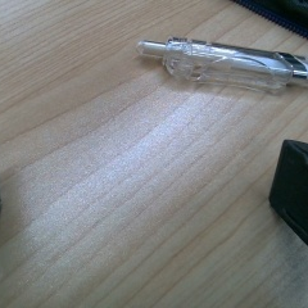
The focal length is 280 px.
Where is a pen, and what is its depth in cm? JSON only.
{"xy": [256, 63], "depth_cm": 11.0}
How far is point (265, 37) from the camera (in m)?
0.127
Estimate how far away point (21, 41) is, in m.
0.124
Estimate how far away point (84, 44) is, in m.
0.124
